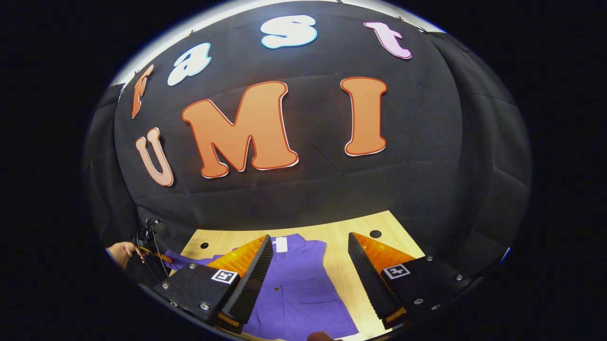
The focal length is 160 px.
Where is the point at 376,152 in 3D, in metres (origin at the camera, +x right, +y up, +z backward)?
(0.259, 0.088, -0.503)

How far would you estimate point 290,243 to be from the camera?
590 mm

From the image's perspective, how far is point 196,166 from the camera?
0.455 m

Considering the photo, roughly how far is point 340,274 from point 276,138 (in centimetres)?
55.4

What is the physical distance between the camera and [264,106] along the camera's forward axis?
0.383 meters

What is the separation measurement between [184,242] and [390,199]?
3.886ft

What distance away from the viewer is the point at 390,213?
2.303ft

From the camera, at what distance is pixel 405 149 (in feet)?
1.662

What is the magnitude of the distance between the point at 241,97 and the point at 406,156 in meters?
0.642

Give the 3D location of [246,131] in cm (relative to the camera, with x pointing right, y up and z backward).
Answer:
(-17.1, 14.3, -41.3)

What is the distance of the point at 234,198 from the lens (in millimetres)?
554

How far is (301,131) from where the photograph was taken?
440 mm

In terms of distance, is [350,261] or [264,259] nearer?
[264,259]

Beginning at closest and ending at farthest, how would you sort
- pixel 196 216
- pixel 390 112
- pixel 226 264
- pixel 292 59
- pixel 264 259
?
pixel 226 264, pixel 264 259, pixel 292 59, pixel 390 112, pixel 196 216

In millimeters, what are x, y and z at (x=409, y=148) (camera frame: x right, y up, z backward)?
(423, 121, -503)

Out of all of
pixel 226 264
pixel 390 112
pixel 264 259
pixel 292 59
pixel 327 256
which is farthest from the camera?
pixel 327 256

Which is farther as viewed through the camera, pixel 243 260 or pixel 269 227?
pixel 269 227

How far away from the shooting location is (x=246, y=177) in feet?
1.651

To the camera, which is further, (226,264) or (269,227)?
(269,227)

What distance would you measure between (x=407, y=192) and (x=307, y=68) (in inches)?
29.05

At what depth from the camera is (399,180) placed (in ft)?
1.919

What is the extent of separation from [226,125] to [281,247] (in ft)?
1.847

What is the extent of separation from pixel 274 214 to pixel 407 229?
784mm
